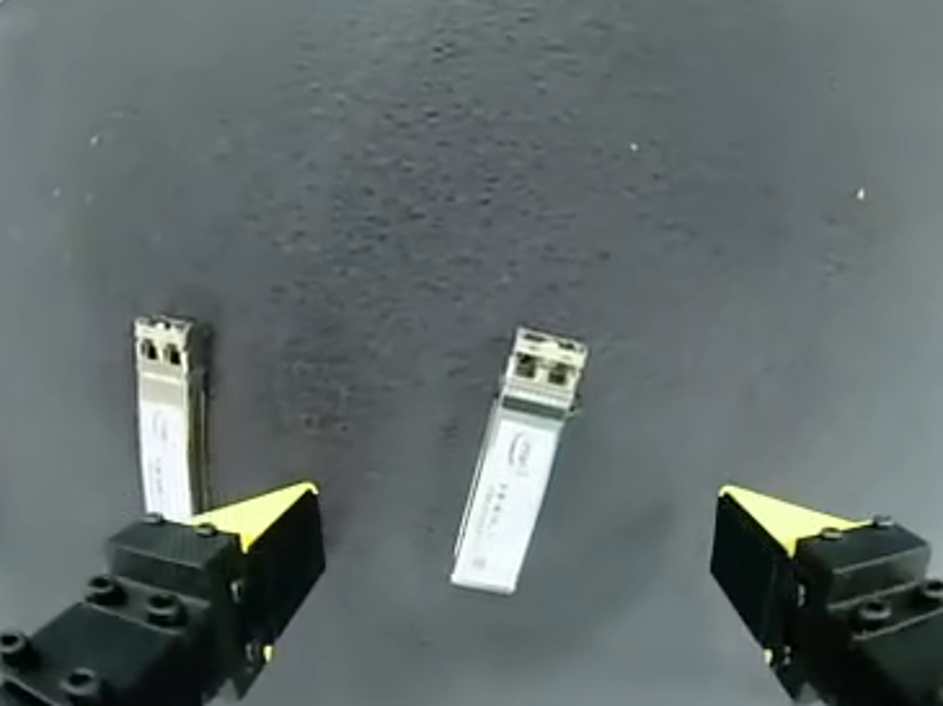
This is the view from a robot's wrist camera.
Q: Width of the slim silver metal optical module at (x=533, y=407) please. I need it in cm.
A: 1.4cm.
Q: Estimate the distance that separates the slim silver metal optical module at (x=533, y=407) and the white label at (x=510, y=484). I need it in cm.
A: 1.7cm.
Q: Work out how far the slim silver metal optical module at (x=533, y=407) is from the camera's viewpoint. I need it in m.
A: 0.104m.
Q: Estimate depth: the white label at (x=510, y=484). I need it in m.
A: 0.105m.
